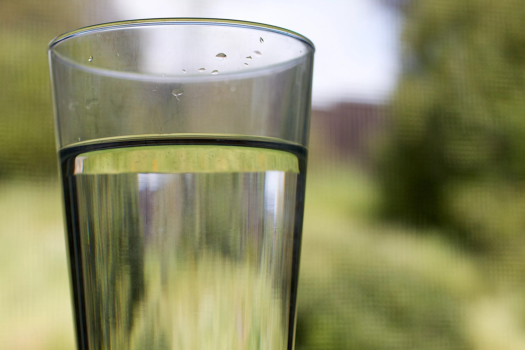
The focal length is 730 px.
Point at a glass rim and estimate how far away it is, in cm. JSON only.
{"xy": [179, 22], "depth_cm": 21.8}
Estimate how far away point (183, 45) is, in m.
0.221
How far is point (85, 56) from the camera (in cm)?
22.4
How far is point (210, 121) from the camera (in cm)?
21.7
